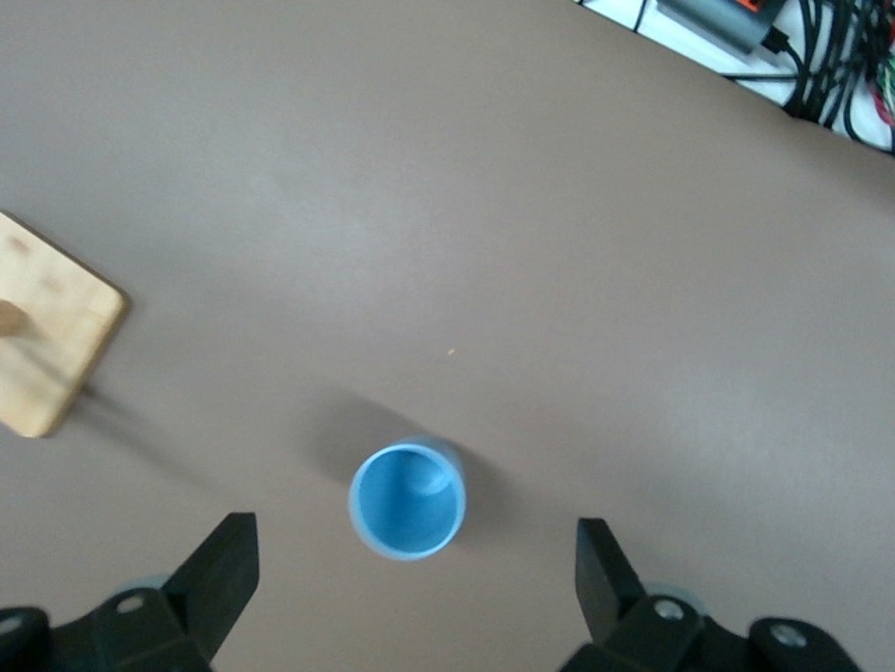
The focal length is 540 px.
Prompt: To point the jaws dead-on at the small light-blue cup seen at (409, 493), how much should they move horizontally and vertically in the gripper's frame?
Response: You'd move 2.8 centimetres left and 10.0 centimetres down.

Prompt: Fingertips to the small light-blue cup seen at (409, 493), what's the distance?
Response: I'd put it at 32.8 centimetres.

